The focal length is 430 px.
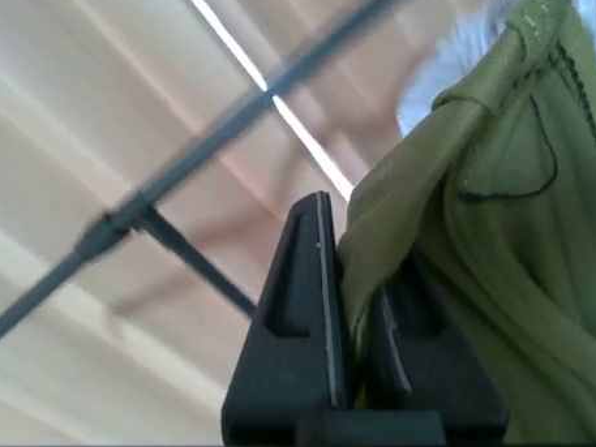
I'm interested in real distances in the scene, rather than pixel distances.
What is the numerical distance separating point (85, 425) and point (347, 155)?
70.7cm

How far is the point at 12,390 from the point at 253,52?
0.707m

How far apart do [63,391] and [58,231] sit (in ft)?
1.095

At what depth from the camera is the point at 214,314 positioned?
2.525 ft

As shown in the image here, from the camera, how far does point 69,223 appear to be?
636mm

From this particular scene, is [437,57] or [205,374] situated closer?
[437,57]

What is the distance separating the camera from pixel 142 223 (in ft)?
1.477

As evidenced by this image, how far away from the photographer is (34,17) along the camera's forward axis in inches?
20.48

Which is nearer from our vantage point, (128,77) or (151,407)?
(128,77)

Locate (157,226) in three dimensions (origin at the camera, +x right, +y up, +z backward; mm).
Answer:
(-149, -3, -454)

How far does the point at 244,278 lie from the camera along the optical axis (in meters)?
0.700

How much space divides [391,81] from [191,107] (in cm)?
29.2

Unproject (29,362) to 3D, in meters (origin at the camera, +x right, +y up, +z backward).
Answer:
(-0.463, -0.240, -0.739)

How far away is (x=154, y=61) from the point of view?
1.889ft

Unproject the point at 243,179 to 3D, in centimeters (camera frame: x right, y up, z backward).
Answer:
(-8.8, 7.1, -68.5)

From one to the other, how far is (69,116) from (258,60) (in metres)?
0.250

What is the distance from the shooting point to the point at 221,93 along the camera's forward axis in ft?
1.875

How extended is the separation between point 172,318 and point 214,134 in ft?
1.327

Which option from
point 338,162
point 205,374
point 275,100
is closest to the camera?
point 275,100

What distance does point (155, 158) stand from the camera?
0.611 m

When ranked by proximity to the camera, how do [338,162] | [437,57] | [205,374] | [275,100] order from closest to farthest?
[275,100] < [437,57] < [338,162] < [205,374]

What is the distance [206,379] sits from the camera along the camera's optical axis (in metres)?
0.767

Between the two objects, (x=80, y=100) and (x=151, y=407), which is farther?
(x=151, y=407)
